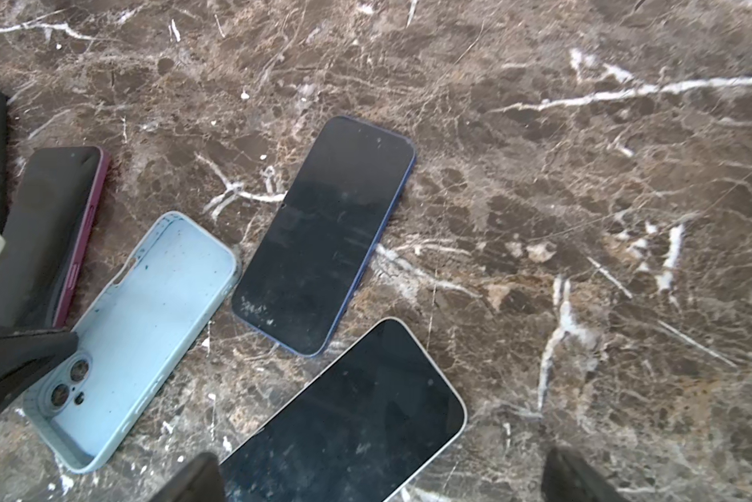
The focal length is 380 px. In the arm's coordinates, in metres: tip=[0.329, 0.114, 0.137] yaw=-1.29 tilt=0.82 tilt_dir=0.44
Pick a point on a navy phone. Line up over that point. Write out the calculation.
Navy phone: pixel (324, 233)
Going straight down, the gripper lands at: (419, 430)
Error right in the picture: about -0.058 m
Error up in the picture: about 0.109 m
Picture right, in the arm's axes = (cos(yaw), sin(yaw)) = (cos(-1.29), sin(-1.29)) = (0.277, -0.961)
Picture up, in the arm's axes = (-sin(yaw), cos(yaw)) = (0.961, 0.277)
Move = error right * picture right + error up * picture up = -0.058 * (0.277, -0.961) + 0.109 * (0.961, 0.277) = (0.089, 0.086) m
Target = tip + move = (0.329, 0.114) + (0.089, 0.086) = (0.418, 0.200) m
Length of the move = sqrt(0.089^2 + 0.086^2) = 0.124 m
Lined up already (within 0.02 m)? 0.124 >= 0.02, so no
